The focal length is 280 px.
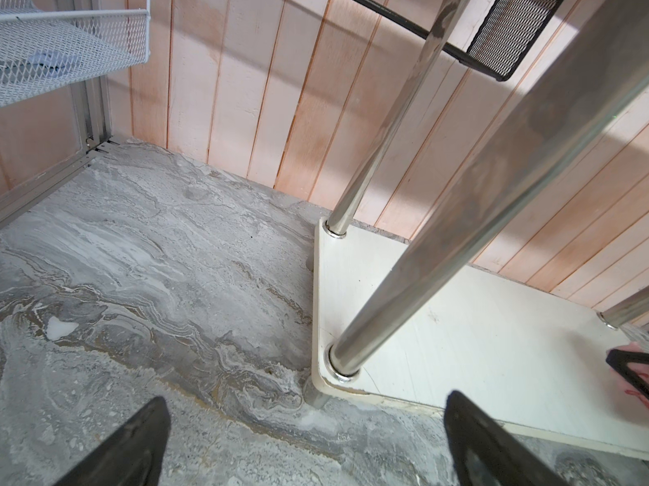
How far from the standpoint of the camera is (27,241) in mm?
246

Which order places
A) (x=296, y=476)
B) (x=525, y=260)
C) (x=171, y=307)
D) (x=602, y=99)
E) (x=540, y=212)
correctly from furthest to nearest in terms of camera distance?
1. (x=525, y=260)
2. (x=540, y=212)
3. (x=171, y=307)
4. (x=296, y=476)
5. (x=602, y=99)

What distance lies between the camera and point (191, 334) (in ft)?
0.812

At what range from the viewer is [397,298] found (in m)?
0.155

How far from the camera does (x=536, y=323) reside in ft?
1.187

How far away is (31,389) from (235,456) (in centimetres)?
15.0

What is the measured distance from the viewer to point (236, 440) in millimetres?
207

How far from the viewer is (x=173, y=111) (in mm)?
414

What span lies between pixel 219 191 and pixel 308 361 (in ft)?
0.873

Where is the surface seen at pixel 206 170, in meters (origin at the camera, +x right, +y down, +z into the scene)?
(-0.188, -0.106, 0.430)

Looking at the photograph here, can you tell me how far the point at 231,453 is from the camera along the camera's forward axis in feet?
0.657

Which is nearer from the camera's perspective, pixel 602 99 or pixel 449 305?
pixel 602 99

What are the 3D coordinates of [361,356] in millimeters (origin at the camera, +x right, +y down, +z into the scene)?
(25, 73, 191)

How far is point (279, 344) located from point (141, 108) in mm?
395

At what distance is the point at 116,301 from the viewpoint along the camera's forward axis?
0.241 meters

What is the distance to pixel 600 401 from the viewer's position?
307 mm

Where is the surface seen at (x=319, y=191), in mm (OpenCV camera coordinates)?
(-12, -84, 492)

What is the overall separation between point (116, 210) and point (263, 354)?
235mm

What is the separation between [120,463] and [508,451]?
0.096m

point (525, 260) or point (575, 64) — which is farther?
point (525, 260)

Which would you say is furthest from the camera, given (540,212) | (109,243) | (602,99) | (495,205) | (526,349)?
(540,212)

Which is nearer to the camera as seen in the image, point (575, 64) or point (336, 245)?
point (575, 64)

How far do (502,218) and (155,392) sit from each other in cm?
25.3
